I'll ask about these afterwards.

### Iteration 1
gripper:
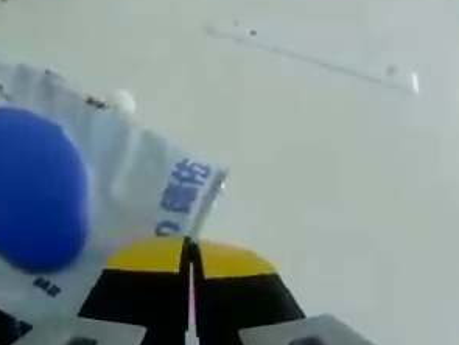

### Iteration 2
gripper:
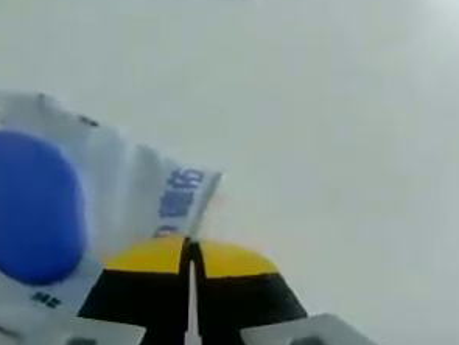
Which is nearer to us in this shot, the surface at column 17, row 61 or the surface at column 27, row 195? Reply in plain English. Closer: the surface at column 27, row 195
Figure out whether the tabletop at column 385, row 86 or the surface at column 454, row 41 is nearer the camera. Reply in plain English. Pretty sure it's the tabletop at column 385, row 86.
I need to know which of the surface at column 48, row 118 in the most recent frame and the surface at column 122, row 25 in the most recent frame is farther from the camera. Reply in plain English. The surface at column 122, row 25 in the most recent frame is farther.
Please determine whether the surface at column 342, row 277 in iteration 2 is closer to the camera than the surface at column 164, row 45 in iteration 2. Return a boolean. True
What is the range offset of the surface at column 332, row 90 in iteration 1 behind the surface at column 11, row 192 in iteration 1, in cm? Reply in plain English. The gap is 22.0 cm.
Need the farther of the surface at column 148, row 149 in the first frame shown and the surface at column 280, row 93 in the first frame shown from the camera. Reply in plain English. The surface at column 280, row 93 in the first frame shown lies farther out.
